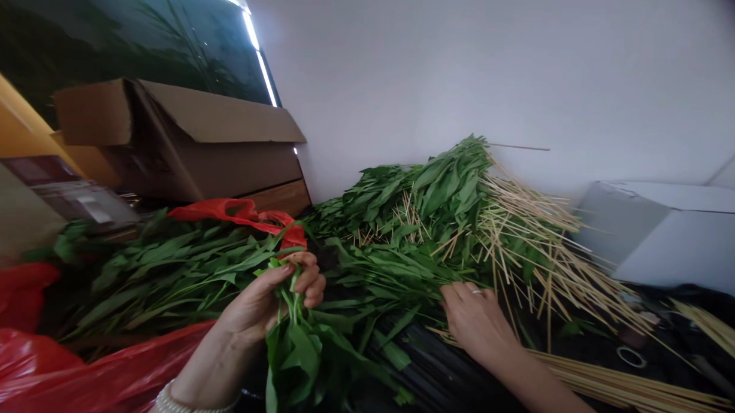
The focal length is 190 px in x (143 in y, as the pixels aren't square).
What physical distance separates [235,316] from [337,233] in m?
0.45

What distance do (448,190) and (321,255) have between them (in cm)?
39.5

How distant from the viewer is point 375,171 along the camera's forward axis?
2.024ft

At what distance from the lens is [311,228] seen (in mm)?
674

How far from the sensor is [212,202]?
355 millimetres

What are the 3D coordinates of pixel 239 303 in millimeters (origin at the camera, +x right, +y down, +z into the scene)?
(-121, 122, 182)

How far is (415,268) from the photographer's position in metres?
0.36

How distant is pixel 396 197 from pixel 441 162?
0.704 ft

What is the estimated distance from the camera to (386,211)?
59.8 centimetres

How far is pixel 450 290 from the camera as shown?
28.0 centimetres

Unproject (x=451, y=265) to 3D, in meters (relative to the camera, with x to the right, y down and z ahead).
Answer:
(0.191, 0.176, 0.408)

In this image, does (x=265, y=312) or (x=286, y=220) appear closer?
(x=265, y=312)

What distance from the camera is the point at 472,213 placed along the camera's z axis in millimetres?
398

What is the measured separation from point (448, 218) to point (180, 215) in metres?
0.55

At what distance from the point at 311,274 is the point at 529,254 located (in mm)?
420

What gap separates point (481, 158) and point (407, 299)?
0.45m

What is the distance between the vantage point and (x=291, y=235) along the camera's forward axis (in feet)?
1.06

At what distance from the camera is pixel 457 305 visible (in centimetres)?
25.2

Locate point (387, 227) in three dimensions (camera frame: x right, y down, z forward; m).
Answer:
(0.063, 0.086, 0.568)
